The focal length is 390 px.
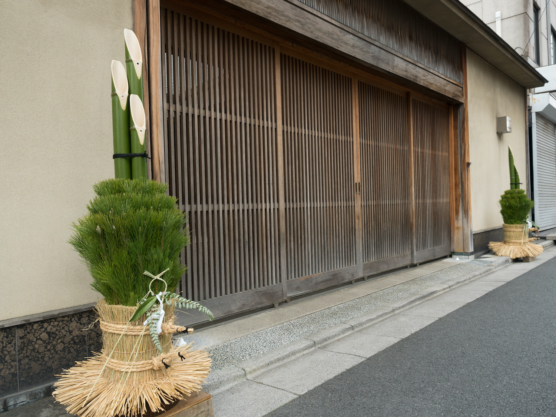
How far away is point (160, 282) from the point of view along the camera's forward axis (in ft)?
7.42

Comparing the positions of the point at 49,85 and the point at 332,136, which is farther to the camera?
the point at 332,136

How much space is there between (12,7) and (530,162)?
1487 centimetres

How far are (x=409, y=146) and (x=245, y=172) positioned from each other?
4357 mm

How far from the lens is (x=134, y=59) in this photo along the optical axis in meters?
2.46

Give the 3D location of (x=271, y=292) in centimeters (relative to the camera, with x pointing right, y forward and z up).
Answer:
(-8, 489, -104)

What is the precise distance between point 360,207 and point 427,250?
8.57ft

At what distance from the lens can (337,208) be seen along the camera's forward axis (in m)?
6.05

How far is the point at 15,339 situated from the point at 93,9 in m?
2.60

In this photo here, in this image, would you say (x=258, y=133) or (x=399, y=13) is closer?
(x=258, y=133)

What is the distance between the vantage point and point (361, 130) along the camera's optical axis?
6.64 meters

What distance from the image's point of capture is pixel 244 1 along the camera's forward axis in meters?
4.20

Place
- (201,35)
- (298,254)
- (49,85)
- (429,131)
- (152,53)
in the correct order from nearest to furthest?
(49,85) < (152,53) < (201,35) < (298,254) < (429,131)

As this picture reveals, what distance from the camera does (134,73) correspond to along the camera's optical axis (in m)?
2.44

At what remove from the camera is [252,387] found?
3041 mm

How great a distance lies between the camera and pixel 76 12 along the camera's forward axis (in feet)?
10.2

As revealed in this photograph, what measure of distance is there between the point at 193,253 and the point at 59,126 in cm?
171

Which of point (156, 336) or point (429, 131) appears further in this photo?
point (429, 131)

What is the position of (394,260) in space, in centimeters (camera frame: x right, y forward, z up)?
(216, 728, -97)

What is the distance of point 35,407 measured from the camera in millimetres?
2688

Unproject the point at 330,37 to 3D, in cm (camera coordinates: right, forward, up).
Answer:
(72, 536, 233)

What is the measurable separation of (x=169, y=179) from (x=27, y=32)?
1.63 m

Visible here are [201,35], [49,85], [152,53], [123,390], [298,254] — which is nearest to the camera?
[123,390]
